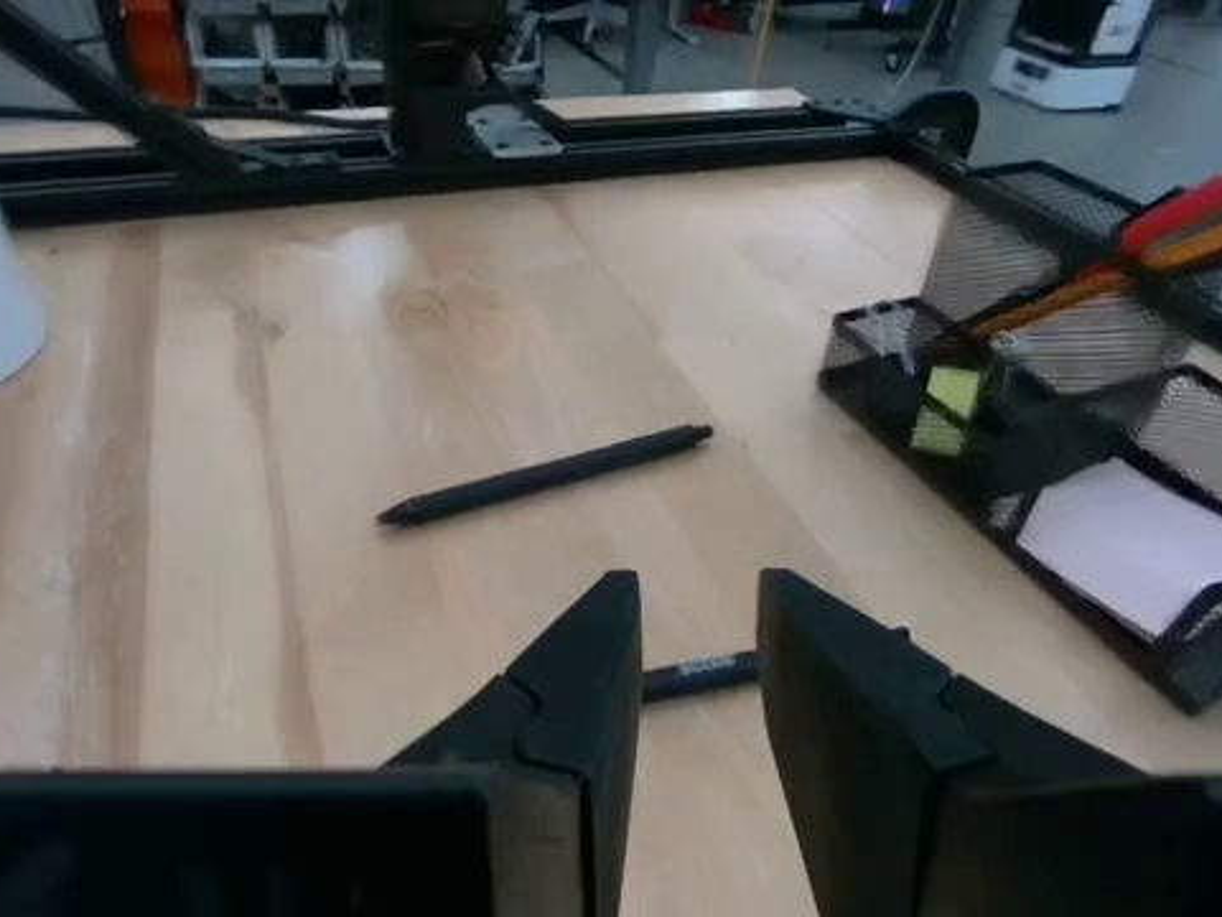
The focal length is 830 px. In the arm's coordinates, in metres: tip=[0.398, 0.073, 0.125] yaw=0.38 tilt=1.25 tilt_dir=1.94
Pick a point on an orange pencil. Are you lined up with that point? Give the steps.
Orange pencil: at (1070, 294)
Spot straight below the gripper: below the image
Gap right in the image ≈ 0.174 m
Gap up in the image ≈ 0.226 m
Image right, in the arm's axes = (cos(yaw), sin(yaw)) = (cos(0.38), sin(0.38)) = (0.929, 0.371)
Image up, in the arm's axes = (-sin(yaw), cos(yaw)) = (-0.371, 0.929)
Move = gap right × image right + gap up × image up = 0.174 × (0.929, 0.371) + 0.226 × (-0.371, 0.929) = (0.078, 0.275) m
Goal = tip + move = (0.398, 0.073) + (0.078, 0.275) = (0.476, 0.348) m
Distance to move = √(0.078² + 0.275²) = 0.286 m
Lined up (within 0.02 m)? 0.286 ≥ 0.02, so no
